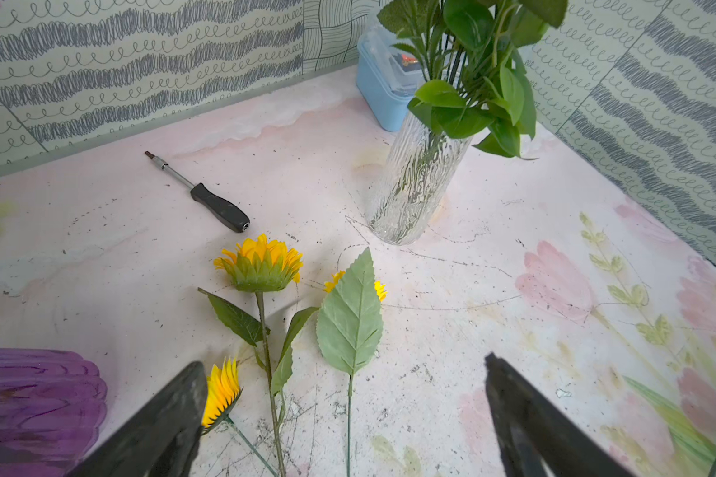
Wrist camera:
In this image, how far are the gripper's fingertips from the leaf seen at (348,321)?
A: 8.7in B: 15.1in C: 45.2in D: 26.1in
A
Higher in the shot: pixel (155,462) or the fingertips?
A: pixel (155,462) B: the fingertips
B
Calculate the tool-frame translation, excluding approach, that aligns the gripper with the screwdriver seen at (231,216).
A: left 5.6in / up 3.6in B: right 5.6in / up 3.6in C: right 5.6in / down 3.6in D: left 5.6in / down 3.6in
D
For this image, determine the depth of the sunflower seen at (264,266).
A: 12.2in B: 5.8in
A
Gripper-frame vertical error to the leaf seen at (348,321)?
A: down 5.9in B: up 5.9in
A
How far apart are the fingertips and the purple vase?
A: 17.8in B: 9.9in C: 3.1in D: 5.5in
B
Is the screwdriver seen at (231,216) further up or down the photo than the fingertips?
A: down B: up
B
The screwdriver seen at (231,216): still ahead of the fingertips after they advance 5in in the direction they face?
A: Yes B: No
A
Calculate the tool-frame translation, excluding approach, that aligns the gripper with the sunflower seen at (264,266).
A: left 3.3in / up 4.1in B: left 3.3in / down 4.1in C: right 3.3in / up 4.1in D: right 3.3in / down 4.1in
B
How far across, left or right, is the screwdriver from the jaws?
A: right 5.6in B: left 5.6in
B
